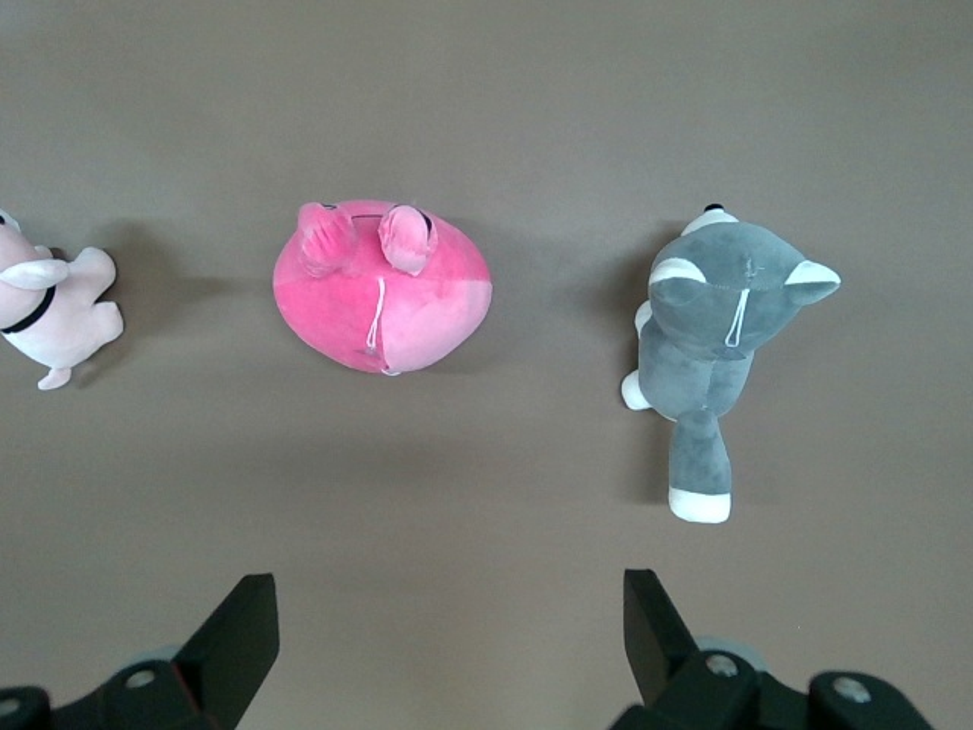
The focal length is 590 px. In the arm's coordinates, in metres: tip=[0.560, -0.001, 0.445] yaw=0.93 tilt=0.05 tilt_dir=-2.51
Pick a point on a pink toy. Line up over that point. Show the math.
Pink toy: at (383, 288)
Going straight down, the gripper lands at: (496, 381)
Gap right in the image ≈ -0.082 m
Gap up in the image ≈ 0.091 m
Image right, in the arm's axes = (cos(yaw), sin(yaw)) = (cos(0.93), sin(0.93)) = (0.598, 0.802)
Image up, in the arm's axes = (-sin(yaw), cos(yaw)) = (-0.802, 0.598)
Move = gap right × image right + gap up × image up = -0.082 × (0.598, 0.802) + 0.091 × (-0.802, 0.598) = (-0.122, -0.011) m
Goal = tip + move = (0.560, -0.001) + (-0.122, -0.011) = (0.438, -0.012) m
Length of the move = √((-0.122)² + (-0.011)²) = 0.122 m
Lined up before moving (within 0.02 m)? 0.122 ≥ 0.02, so no
